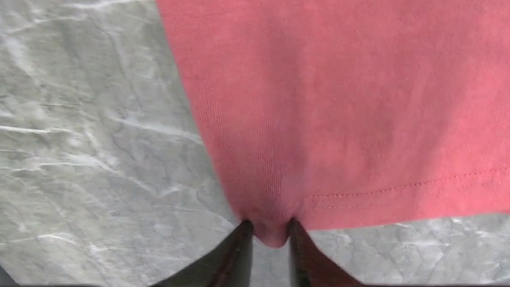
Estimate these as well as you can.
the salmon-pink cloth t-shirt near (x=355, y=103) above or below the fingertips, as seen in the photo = above
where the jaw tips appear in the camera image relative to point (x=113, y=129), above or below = below
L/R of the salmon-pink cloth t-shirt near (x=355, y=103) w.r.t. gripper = right
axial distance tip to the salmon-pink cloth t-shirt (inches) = 0.6
